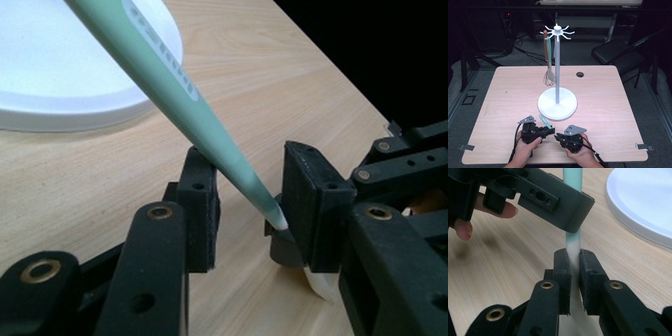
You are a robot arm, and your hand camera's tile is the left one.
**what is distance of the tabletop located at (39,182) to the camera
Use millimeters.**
I'd estimate 129 mm.

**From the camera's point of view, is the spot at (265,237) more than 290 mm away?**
No.

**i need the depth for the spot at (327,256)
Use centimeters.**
Estimated at 7.0 cm.

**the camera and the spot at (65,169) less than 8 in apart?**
Yes.

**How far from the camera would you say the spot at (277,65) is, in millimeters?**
That's 341 mm.

